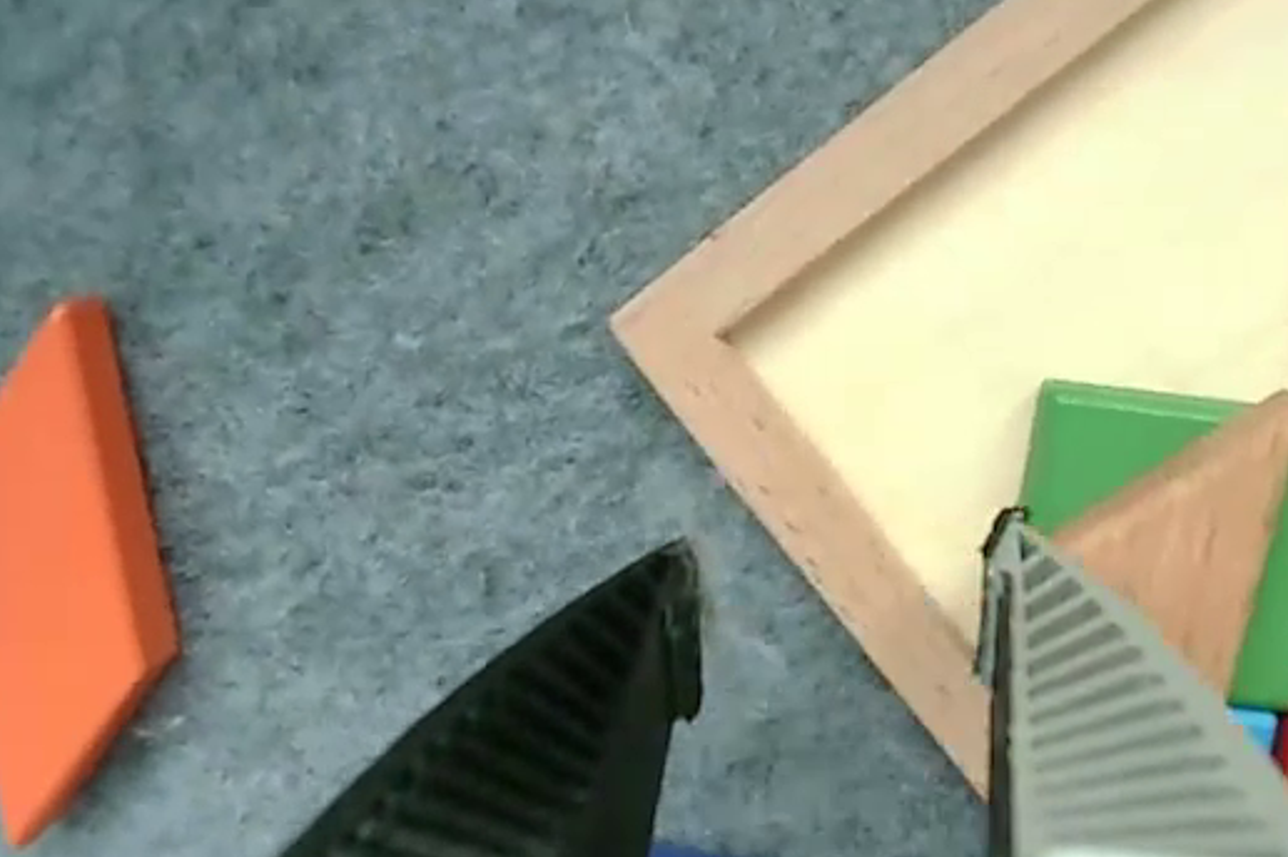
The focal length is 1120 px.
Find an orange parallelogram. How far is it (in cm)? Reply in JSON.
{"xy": [66, 559], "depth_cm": 14.3}
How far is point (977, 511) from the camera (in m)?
0.14
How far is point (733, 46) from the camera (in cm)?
13.4
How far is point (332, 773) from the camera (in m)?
0.16
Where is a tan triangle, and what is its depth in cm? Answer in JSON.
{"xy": [1189, 519], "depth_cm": 12.0}
